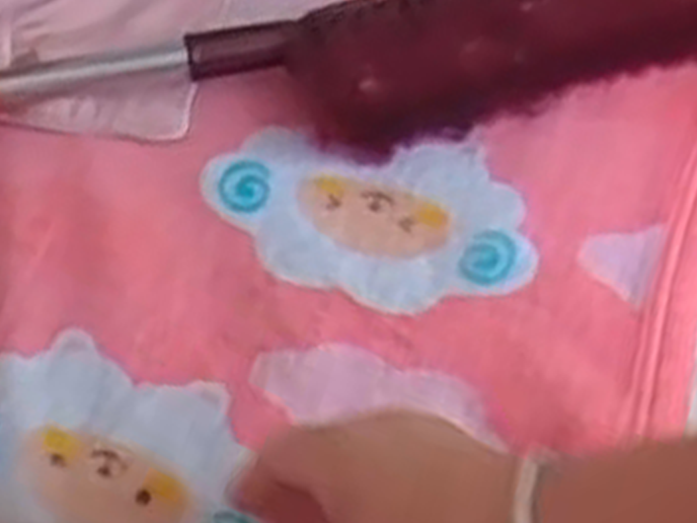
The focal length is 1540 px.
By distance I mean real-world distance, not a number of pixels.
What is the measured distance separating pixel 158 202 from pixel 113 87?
2.59 inches

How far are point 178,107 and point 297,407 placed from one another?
0.174 m

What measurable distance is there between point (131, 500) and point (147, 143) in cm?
19.1

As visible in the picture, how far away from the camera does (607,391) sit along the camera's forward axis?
63.0 cm

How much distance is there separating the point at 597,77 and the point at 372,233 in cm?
14.1

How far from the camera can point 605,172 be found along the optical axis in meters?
0.698

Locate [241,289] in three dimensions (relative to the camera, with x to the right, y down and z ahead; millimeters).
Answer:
(-46, 12, 665)

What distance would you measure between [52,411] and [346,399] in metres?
0.121

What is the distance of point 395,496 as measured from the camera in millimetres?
481

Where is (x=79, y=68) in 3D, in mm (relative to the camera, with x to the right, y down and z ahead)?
(-127, -92, 721)

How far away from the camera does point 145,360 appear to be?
0.641 m

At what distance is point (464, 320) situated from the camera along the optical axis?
655mm

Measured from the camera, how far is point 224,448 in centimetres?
61.3

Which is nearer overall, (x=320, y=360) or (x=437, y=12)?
(x=320, y=360)

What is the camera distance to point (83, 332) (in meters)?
0.646

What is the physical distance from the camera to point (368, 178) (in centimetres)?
70.4

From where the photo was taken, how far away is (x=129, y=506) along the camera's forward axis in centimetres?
60.3

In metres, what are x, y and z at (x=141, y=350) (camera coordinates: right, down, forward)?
(-0.087, 0.037, 0.643)

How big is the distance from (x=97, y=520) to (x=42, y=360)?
0.256 ft

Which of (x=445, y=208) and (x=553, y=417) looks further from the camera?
(x=445, y=208)

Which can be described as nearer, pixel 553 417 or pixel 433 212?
pixel 553 417
